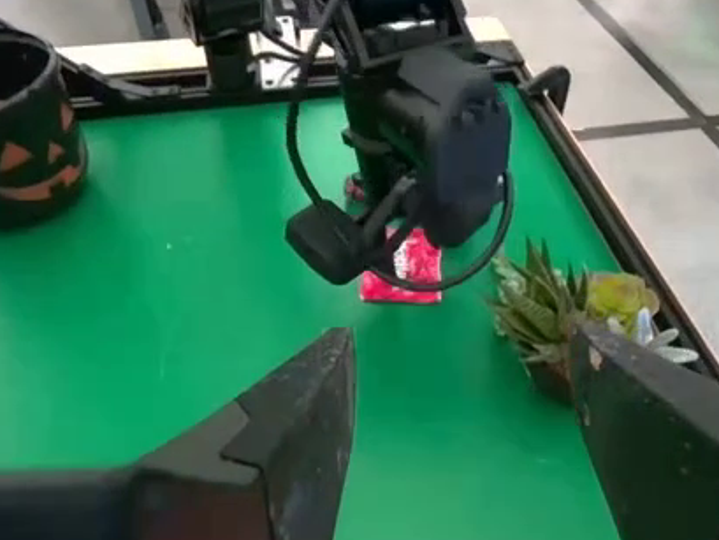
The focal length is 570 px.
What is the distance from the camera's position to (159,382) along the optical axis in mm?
469

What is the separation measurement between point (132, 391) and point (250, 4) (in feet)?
1.394

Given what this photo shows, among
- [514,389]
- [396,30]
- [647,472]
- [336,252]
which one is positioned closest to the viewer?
[647,472]

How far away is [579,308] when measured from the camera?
0.381 m

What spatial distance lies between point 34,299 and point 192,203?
0.557 feet

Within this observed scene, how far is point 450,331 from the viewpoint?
19.28 inches

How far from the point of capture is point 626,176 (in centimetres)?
186.6

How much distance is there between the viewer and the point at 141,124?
28.02 inches

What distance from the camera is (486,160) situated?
34.2 cm

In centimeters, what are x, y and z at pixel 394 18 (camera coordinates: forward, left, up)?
(34.8, -2.2, 15.4)

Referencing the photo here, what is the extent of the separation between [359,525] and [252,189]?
1.201 feet

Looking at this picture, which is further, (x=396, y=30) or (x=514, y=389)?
(x=514, y=389)

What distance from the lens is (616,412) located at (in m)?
0.084

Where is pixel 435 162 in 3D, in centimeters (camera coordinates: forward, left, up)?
(32.6, -4.4, 6.1)

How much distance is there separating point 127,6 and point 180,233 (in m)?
2.515

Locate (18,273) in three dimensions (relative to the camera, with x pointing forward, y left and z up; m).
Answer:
(0.554, 0.314, -0.003)

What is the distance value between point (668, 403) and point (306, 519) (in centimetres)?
5.0

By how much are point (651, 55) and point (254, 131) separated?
2.341 meters

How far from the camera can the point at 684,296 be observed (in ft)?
5.020

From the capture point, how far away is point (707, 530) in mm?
64

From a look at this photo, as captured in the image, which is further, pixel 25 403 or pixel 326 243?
pixel 25 403

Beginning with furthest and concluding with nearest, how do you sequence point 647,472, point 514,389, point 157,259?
point 157,259 → point 514,389 → point 647,472
